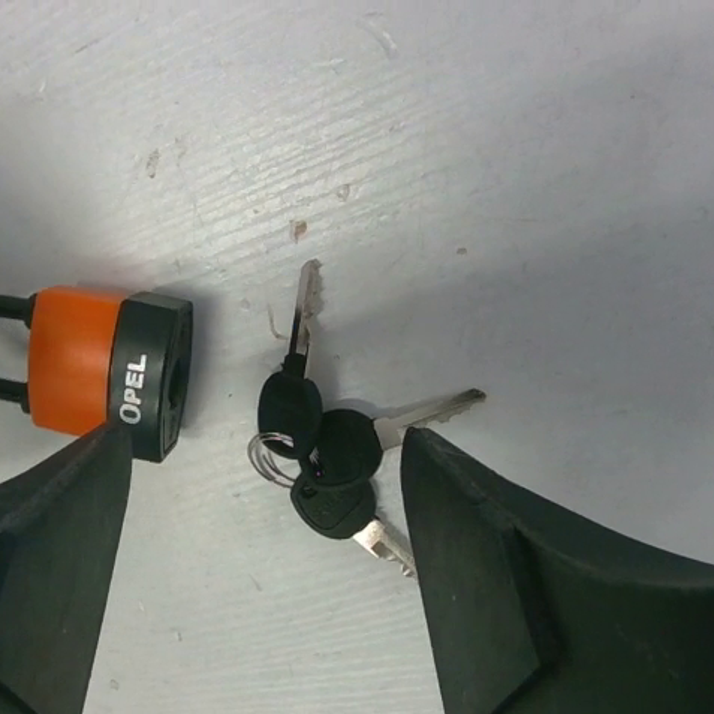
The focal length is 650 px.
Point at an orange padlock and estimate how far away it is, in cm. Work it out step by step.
Position in the image: (111, 340)
Opposite edges: (60, 431), (78, 287)
Apparent size = √((78 − 60)² + (431 − 287)²) = 145 px
True size ≈ 4.2 cm
Depth = focal length × true size / apparent size = 650 × 4.2 / 145 = 18.8 cm
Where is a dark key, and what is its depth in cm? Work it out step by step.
Position in the image: (336, 512)
Opposite edges: (292, 503), (375, 513)
Apparent size = √((375 − 292)² + (513 − 503)²) = 84 px
True size ≈ 2.5 cm
Depth = focal length × true size / apparent size = 650 × 2.5 / 84 = 19.3 cm
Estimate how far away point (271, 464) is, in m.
0.198
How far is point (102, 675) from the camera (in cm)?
24.2
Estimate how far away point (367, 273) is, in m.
0.175
